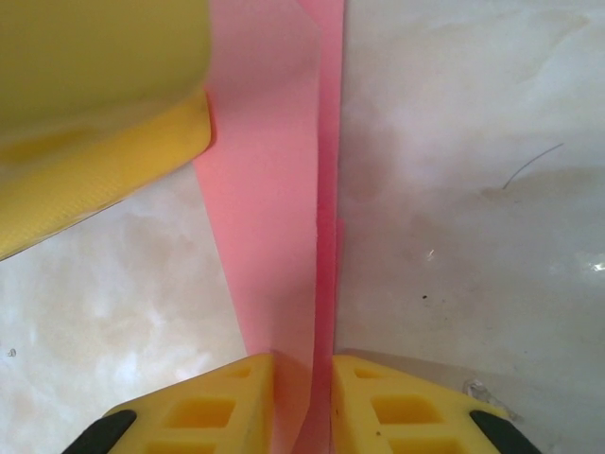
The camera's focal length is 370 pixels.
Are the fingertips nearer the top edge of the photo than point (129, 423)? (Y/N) Y
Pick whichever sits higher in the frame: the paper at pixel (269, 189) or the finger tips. the paper at pixel (269, 189)
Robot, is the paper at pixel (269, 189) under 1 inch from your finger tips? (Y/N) N
